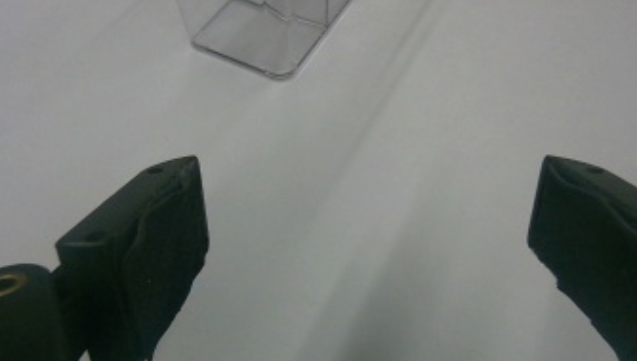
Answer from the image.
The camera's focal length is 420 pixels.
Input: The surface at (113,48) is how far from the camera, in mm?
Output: 219 mm.
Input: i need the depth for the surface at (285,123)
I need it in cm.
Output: 19.1 cm.
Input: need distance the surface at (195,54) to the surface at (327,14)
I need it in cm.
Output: 7.0 cm.
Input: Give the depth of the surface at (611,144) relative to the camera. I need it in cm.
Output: 18.2 cm.
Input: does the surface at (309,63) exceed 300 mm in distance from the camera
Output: Nope.
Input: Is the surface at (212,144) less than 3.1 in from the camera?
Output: Nope.
